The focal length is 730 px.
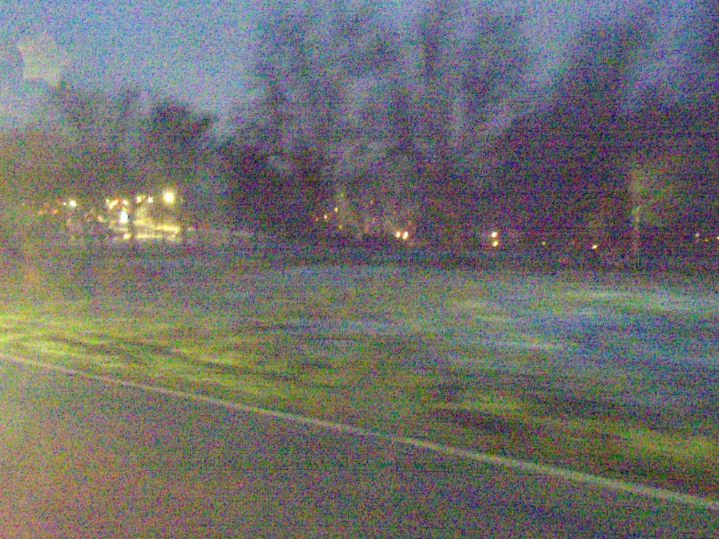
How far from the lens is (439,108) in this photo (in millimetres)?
25909

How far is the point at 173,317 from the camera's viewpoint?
399 inches

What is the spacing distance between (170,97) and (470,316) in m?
27.5

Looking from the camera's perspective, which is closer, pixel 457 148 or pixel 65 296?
pixel 65 296

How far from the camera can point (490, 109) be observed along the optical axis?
90.8 ft

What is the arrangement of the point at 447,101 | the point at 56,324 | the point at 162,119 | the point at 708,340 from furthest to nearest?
the point at 162,119
the point at 447,101
the point at 56,324
the point at 708,340

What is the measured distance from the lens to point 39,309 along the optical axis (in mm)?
11384

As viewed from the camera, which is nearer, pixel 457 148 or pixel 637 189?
pixel 637 189

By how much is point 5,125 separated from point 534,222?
50.4 meters

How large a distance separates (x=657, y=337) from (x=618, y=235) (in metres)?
70.5

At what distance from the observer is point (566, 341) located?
8032 mm

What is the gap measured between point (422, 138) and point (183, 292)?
1266 centimetres

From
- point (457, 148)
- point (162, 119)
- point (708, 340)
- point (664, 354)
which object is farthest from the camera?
point (162, 119)

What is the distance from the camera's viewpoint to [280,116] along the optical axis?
90.4 feet

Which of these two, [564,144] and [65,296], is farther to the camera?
[564,144]

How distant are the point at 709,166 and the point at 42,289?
33516 millimetres

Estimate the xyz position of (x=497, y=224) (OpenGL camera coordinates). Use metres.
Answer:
(13.79, 4.49, -76.11)

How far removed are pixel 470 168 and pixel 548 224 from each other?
51092 millimetres

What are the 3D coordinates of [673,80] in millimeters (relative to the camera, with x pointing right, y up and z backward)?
(9555, 5686, -23556)

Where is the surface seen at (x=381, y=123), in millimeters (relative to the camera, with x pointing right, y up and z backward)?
(894, 5973, -30578)

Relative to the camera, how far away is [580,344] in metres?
8.18

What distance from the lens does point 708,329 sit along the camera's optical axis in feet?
30.6

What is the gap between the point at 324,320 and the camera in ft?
32.6
